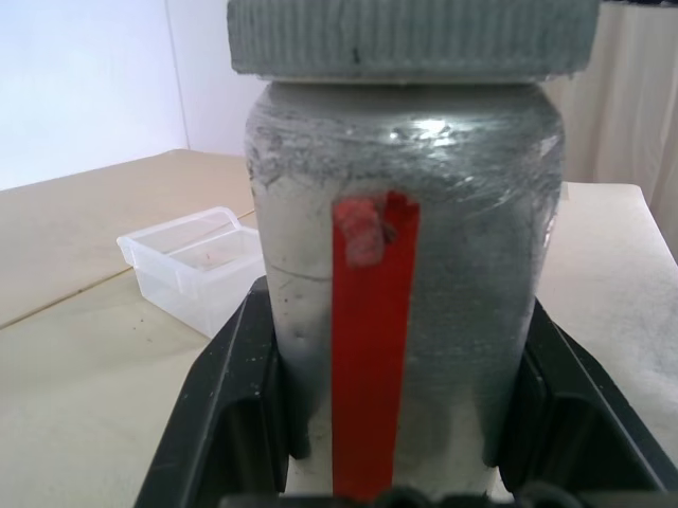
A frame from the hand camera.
distance the spot at (471, 463) and the spot at (516, 442)
In centimeters, please.
Answer:
0.8 centimetres or so.
quick check: the spot at (77, 463) or the spot at (433, 385) closer to cam?
Answer:
It's the spot at (433, 385).
Tell me how far it is between the spot at (279, 305) and the spot at (433, 385). In centimeters, please.
Answer:
~2.6 centimetres
How far back from the lens is the spot at (499, 396)? In centimeters, please.
Answer:
The spot at (499, 396) sits about 6.5 centimetres away.
please estimate depth for the spot at (516, 442)
In centimeters, please.
Answer:
About 6.7 centimetres.
How far does the spot at (471, 463) lie from the point of view of this shot? In centimeters, please.
Answer:
6.9 centimetres or so.
Looking at this photo, what's the depth of the spot at (279, 305)? In centimeters, please.
Answer:
6.3 centimetres from the camera.
